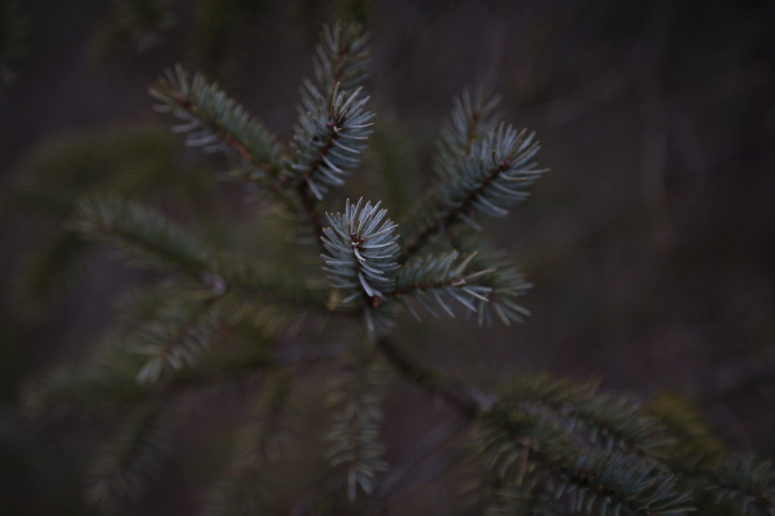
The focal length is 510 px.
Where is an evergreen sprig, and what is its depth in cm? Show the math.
Position in the image: (358, 423)
Endpoints: (353, 499), (361, 358)
Apparent span = sqrt((361 - 353)^2 + (499 - 358)^2) = 141 px
Physical span: about 7.6 cm
Distance = focal length * physical span / apparent span = 510 * 7.6 / 141 = 27.5 cm
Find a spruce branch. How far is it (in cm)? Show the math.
Position in the image: (183, 251)
Endpoints: (77, 210), (321, 305)
Apparent span = sqrt((321 - 77)^2 + (305 - 210)^2) = 262 px
Physical span: about 14.7 cm
Distance = focal length * physical span / apparent span = 510 * 14.7 / 262 = 28.6 cm
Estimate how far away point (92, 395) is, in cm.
32.4
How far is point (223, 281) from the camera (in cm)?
27.6
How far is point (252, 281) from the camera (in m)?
0.276
